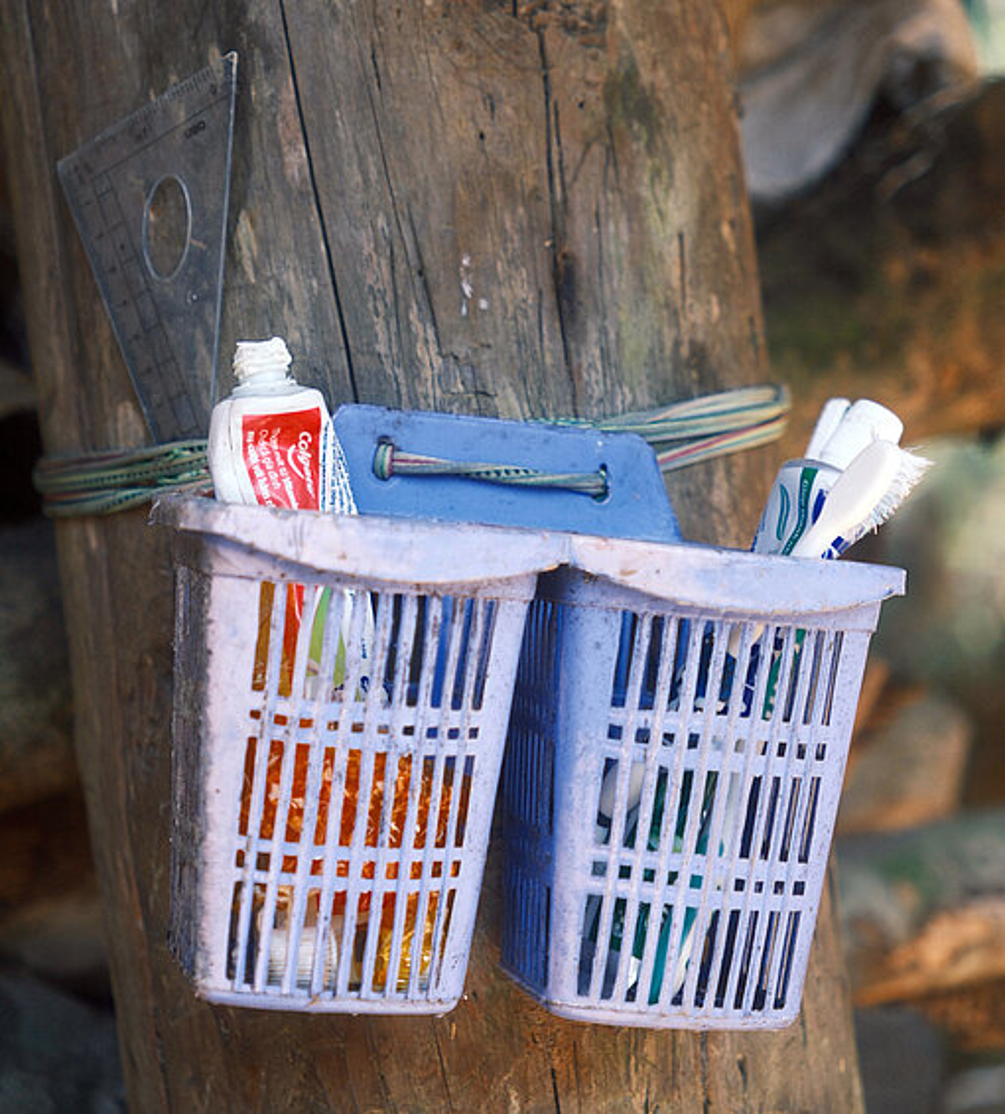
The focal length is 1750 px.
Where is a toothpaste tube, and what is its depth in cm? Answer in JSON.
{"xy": [284, 476], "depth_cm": 54.6}
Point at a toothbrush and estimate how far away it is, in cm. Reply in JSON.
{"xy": [862, 497], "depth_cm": 55.9}
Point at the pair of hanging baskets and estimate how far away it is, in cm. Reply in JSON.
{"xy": [586, 787], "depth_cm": 55.4}
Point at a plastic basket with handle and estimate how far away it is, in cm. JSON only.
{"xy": [335, 750], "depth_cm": 52.3}
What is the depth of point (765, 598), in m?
0.548
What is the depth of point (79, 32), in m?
0.666
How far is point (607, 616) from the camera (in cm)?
54.9
